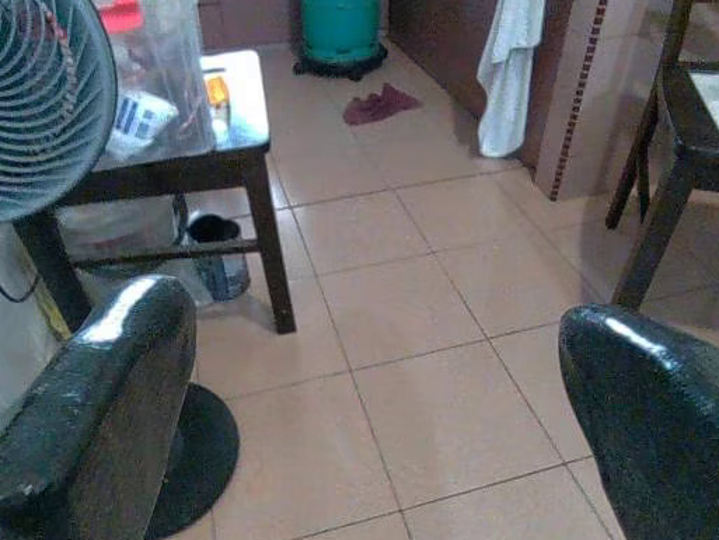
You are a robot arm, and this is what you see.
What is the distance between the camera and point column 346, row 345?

It's about 109 centimeters away.

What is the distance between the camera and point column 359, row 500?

It's about 87 centimeters away.

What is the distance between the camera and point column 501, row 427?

It's about 96 centimeters away.

